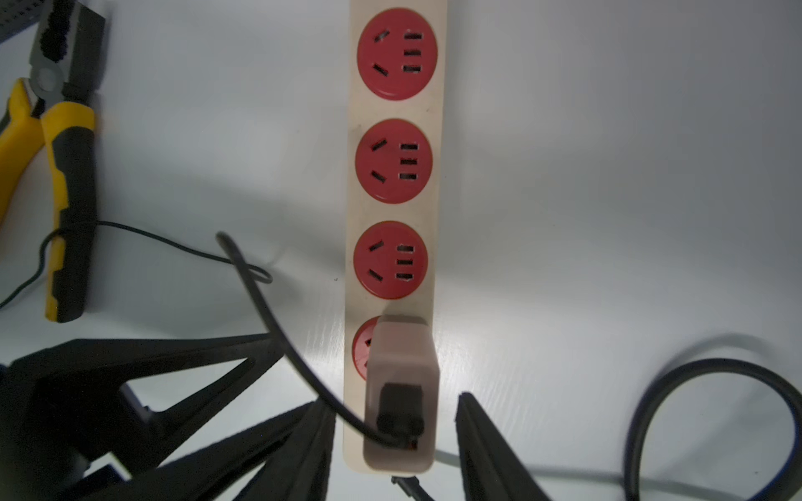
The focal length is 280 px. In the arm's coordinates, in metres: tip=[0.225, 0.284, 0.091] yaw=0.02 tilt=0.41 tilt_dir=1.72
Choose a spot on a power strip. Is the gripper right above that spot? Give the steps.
Power strip: pixel (392, 212)
Going straight down, the gripper lands at: (396, 407)
Offset right in the picture ≈ -0.005 m
Offset up in the picture ≈ 0.064 m
Picture right, in the arm's axes = (cos(yaw), sin(yaw)) = (cos(0.02), sin(0.02)) = (1.000, 0.020)
Picture up, in the arm's axes = (-sin(yaw), cos(yaw)) = (-0.020, 1.000)
Move = offset right · picture right + offset up · picture up = -0.005 · (1.000, 0.020) + 0.064 · (-0.020, 1.000) = (-0.006, 0.064) m
Goal = tip + move = (0.225, 0.284) + (-0.006, 0.064) = (0.219, 0.348) m
Length of the move = √((-0.006)² + 0.064²) = 0.064 m
Lined up (within 0.02 m)? 0.064 ≥ 0.02, so no
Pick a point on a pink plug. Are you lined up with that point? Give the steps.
Pink plug: pixel (401, 355)
Going straight down, the gripper lands at: (396, 407)
Offset right in the picture ≈ 0.001 m
Offset up in the picture ≈ 0.015 m
Picture right, in the arm's axes = (cos(yaw), sin(yaw)) = (cos(0.02), sin(0.02)) = (1.000, 0.020)
Picture up, in the arm's axes = (-sin(yaw), cos(yaw)) = (-0.020, 1.000)
Move = offset right · picture right + offset up · picture up = 0.001 · (1.000, 0.020) + 0.015 · (-0.020, 1.000) = (0.001, 0.015) m
Goal = tip + move = (0.225, 0.284) + (0.001, 0.015) = (0.226, 0.299) m
Length of the move = √(0.001² + 0.015²) = 0.015 m
Lined up (within 0.02 m)? 0.015 < 0.02, so yes
